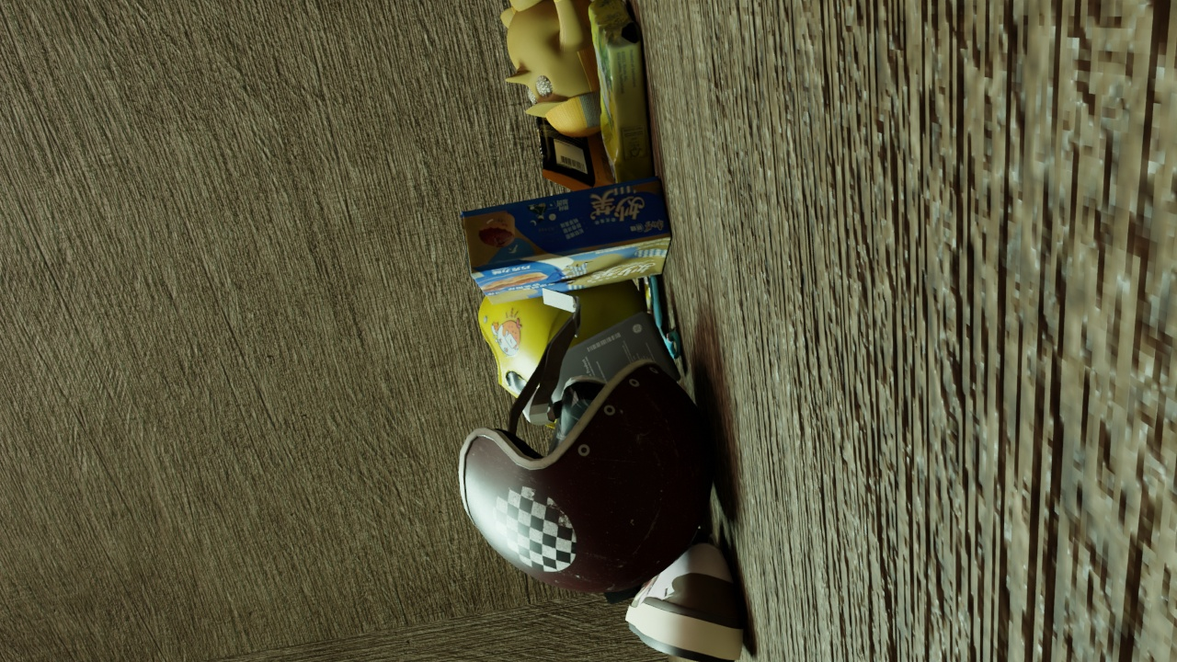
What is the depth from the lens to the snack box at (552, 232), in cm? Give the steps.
Edge pixels: (468, 260), (668, 223)
Physical span across the line of sight: about 21.9 cm
Apparent span = sqrt((668 - 468)^2 + (260 - 223)^2) = 203 px
Focal length: about 840 px
Distance from the camera = focal length * physical span / apparent span = 840 * 21.9 / 203 = 90.6 cm
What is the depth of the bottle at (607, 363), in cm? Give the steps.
Edge pixels: (524, 412), (675, 363)
Physical span across the line of sight: about 17.7 cm
Apparent span = sqrt((675 - 524)^2 + (412 - 363)^2) = 159 px
Distance from the camera = focal length * physical span / apparent span = 840 * 17.7 / 159 = 93.5 cm
